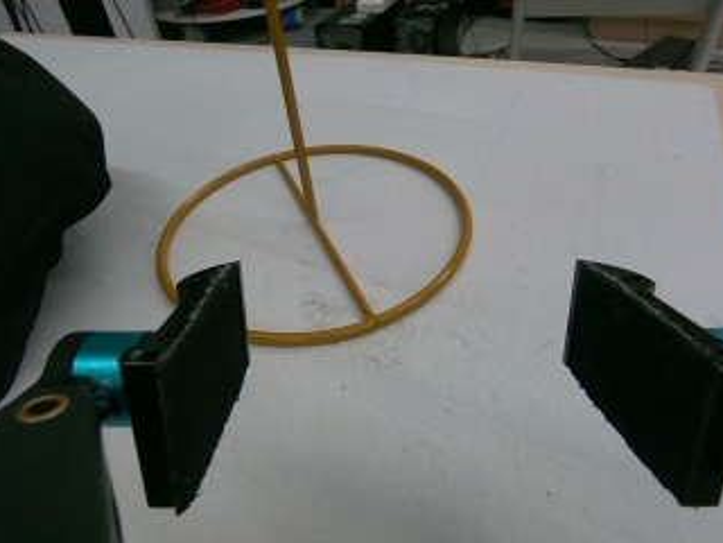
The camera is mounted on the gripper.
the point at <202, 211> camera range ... 268 millimetres
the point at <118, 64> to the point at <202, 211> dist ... 313 millimetres
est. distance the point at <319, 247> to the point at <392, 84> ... 203 millimetres
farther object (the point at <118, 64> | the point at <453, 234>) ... The point at <118, 64>
